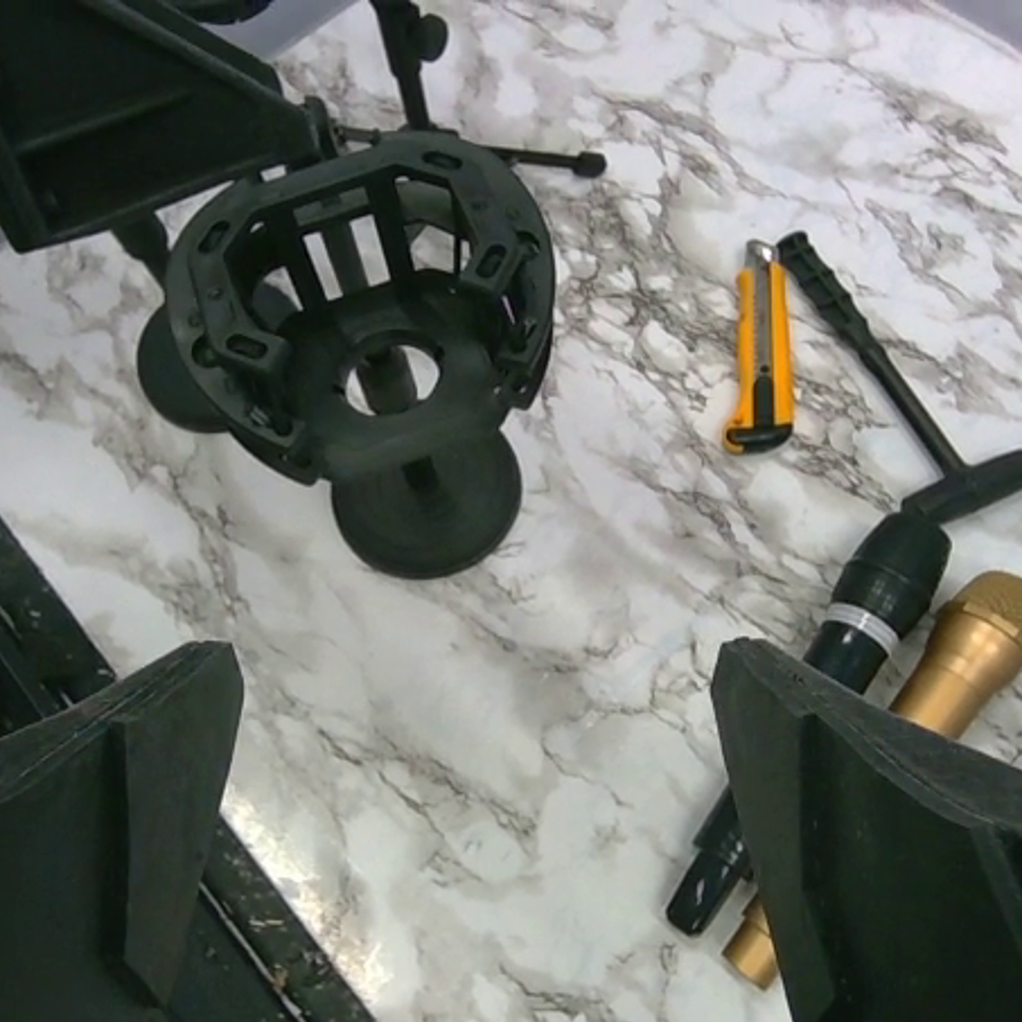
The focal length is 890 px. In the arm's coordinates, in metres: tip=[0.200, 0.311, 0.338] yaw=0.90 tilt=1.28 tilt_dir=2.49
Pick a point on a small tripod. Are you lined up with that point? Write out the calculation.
Small tripod: pixel (411, 34)
Where the gripper would land if lowered straight down: (549, 840)
Offset right in the image ~ -0.053 m
Offset up in the image ~ 0.376 m
Image right, in the arm's axes = (cos(yaw), sin(yaw)) = (cos(0.90), sin(0.90)) = (0.622, 0.783)
Image up, in the arm's axes = (-sin(yaw), cos(yaw)) = (-0.783, 0.622)
Move = offset right * image right + offset up * image up = -0.053 * (0.622, 0.783) + 0.376 * (-0.783, 0.622) = (-0.327, 0.192) m
New position = tip + move = (0.200, 0.311) + (-0.327, 0.192) = (-0.127, 0.503) m
Length of the move = sqrt((-0.327)**2 + 0.192**2) = 0.379 m
Lined up (within 0.02 m)? 0.379 >= 0.02, so no
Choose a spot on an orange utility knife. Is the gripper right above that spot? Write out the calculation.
Orange utility knife: pixel (759, 427)
Where the gripper would land if lowered straight down: (549, 840)
Offset right in the image ~ 0.125 m
Offset up in the image ~ 0.217 m
Image right, in the arm's axes = (cos(yaw), sin(yaw)) = (cos(0.90), sin(0.90)) = (0.622, 0.783)
Image up, in the arm's axes = (-sin(yaw), cos(yaw)) = (-0.783, 0.622)
Move = offset right * image right + offset up * image up = 0.125 * (0.622, 0.783) + 0.217 * (-0.783, 0.622) = (-0.092, 0.233) m
New position = tip + move = (0.200, 0.311) + (-0.092, 0.233) = (0.108, 0.544) m
Length of the move = sqrt((-0.092)**2 + 0.233**2) = 0.251 m
Lined up (within 0.02 m)? 0.251 >= 0.02, so no
